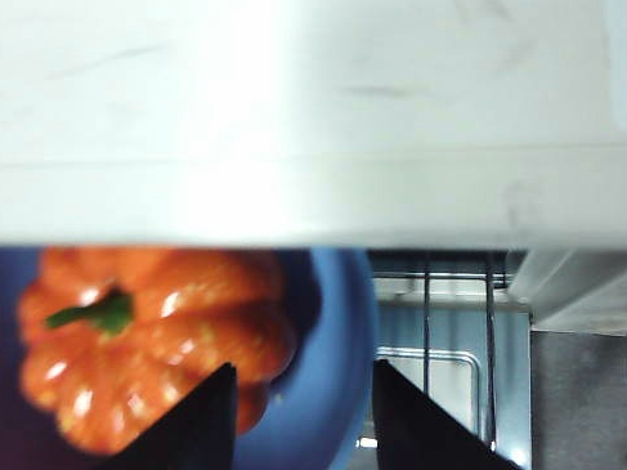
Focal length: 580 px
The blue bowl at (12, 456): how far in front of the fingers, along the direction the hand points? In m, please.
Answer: Roughly 0.039 metres.
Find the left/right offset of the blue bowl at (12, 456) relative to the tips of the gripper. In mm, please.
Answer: That's 90 millimetres to the left.
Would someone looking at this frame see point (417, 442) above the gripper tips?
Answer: No.
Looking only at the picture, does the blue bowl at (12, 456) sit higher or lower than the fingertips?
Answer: In the picture, the blue bowl at (12, 456) appears lower than the fingertips.
